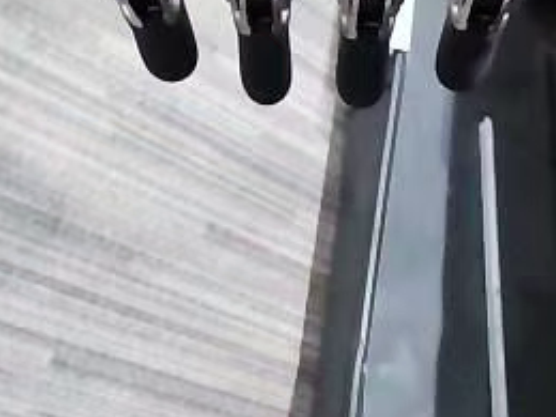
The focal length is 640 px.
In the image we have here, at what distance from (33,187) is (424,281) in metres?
0.400

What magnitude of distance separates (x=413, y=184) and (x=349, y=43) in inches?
22.48

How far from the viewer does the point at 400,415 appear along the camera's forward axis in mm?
600

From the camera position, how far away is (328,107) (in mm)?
900

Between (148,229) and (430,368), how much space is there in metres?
0.323

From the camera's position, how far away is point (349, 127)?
2.913ft

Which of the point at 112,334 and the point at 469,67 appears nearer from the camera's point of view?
the point at 469,67

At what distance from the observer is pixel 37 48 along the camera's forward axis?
2.295 feet

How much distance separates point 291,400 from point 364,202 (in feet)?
0.776

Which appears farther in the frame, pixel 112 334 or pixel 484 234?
pixel 484 234

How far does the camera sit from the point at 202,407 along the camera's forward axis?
2.079 feet

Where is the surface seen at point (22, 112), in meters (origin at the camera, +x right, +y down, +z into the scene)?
(-0.244, -0.092, 0.662)

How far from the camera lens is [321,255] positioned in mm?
789

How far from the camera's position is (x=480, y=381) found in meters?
0.669

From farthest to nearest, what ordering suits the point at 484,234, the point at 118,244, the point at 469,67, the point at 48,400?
1. the point at 484,234
2. the point at 118,244
3. the point at 48,400
4. the point at 469,67

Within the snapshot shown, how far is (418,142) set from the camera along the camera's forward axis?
0.748 metres

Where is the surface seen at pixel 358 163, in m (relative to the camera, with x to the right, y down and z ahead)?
(0.101, -0.056, 0.801)

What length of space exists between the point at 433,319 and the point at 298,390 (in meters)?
0.165

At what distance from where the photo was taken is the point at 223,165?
0.763m

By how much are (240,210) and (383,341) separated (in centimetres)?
23.0

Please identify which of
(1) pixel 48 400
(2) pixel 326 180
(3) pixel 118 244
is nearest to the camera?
(1) pixel 48 400

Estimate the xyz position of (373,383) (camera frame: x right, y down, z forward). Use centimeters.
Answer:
(9.1, 16.6, 60.0)
